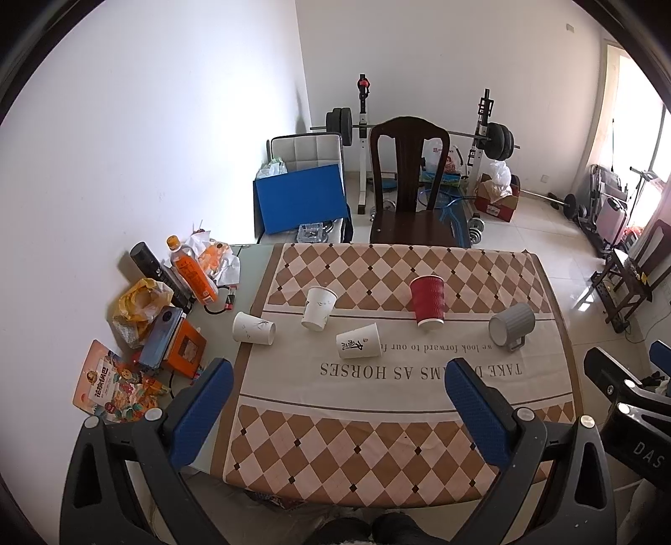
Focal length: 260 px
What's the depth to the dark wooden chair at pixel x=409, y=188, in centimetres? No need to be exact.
132 cm
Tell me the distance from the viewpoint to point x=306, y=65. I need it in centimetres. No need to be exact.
165 cm
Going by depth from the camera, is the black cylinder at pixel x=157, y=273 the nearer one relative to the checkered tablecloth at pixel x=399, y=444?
nope
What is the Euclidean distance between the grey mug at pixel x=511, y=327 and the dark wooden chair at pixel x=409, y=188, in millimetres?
1045 mm
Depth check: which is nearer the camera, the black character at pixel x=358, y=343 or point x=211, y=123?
the black character at pixel x=358, y=343
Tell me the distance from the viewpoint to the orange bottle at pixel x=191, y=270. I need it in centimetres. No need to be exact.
58 cm
